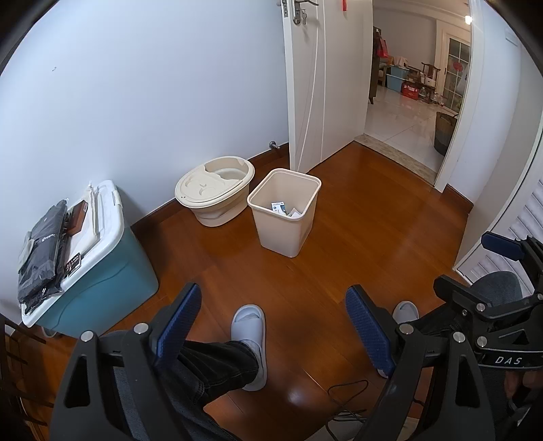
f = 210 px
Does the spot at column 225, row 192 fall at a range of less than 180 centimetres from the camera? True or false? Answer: true
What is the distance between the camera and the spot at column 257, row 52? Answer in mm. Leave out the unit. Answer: 781
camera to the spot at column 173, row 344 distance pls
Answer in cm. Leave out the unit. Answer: 7.9
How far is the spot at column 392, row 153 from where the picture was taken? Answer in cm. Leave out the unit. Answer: 137.8
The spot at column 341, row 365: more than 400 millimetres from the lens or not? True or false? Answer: true
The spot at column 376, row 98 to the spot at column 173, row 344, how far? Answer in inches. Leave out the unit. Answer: 149.2
